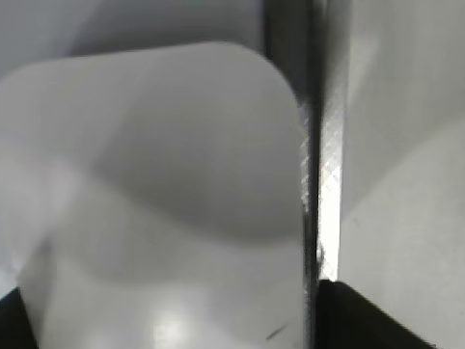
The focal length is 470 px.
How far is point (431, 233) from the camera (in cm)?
13.5
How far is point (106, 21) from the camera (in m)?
0.102
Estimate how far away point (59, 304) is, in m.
0.102
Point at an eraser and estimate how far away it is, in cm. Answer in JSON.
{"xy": [162, 271], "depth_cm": 9.5}
